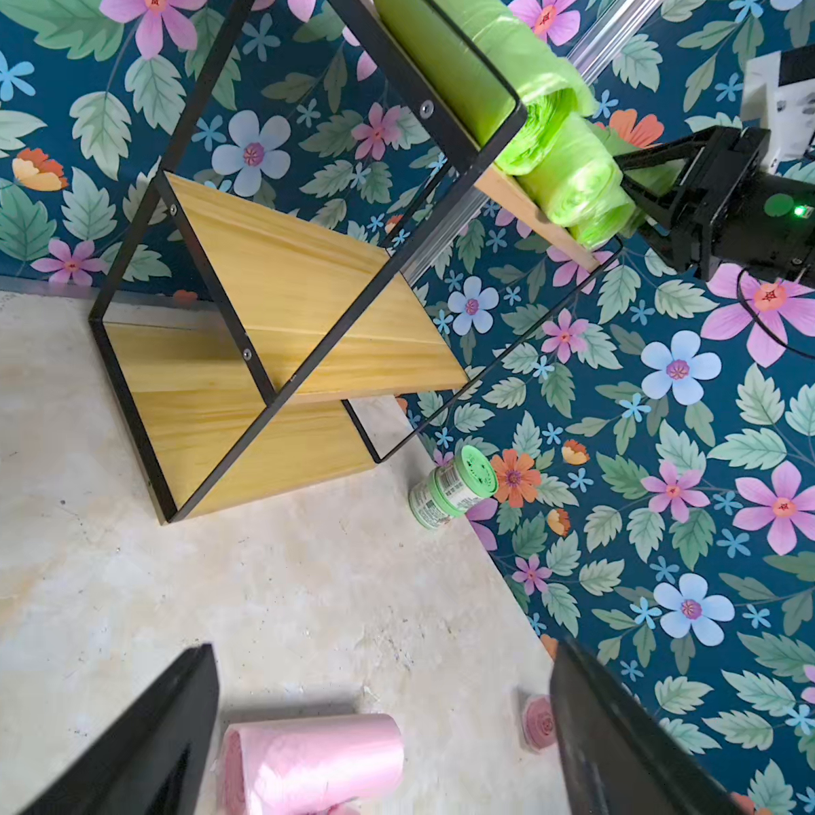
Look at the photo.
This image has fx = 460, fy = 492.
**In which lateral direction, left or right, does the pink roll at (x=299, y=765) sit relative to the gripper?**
Left

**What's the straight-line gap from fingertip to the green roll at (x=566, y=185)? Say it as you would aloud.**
Twenty-seven centimetres

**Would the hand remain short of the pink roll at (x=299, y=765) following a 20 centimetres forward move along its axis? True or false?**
False

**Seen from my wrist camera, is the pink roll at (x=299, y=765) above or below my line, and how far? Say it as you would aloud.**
Down: twenty-five centimetres

